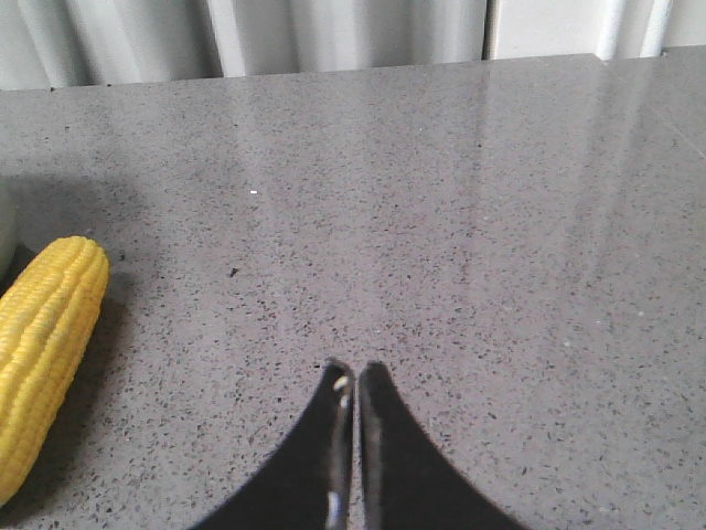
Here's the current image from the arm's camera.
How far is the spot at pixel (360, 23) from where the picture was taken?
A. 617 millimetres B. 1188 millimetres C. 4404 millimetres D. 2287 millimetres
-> A. 617 millimetres
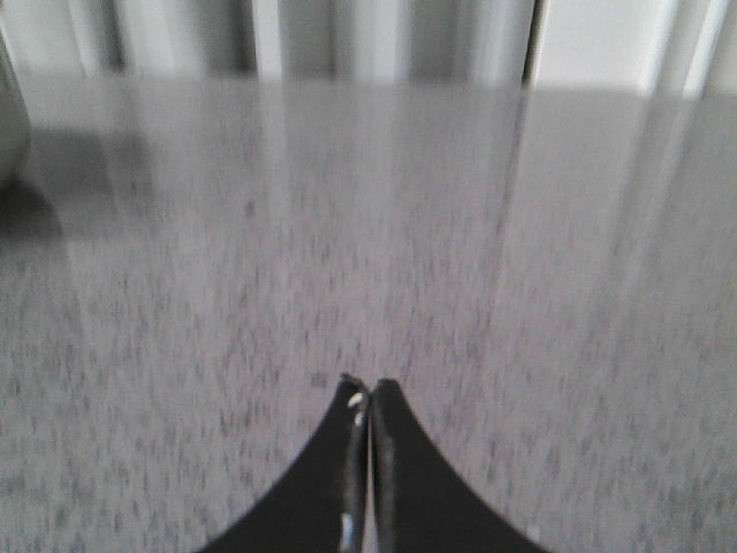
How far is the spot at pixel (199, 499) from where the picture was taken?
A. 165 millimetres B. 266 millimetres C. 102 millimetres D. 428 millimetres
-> A. 165 millimetres
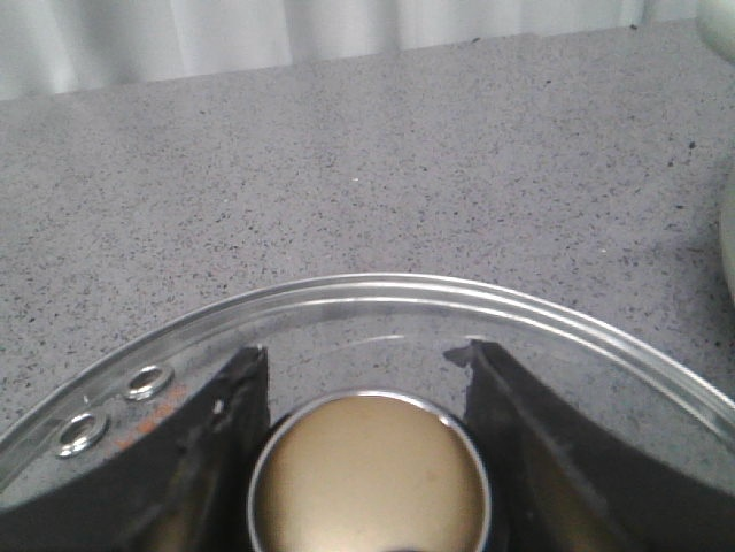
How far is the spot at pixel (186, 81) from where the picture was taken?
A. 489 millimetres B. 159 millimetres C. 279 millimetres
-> A. 489 millimetres
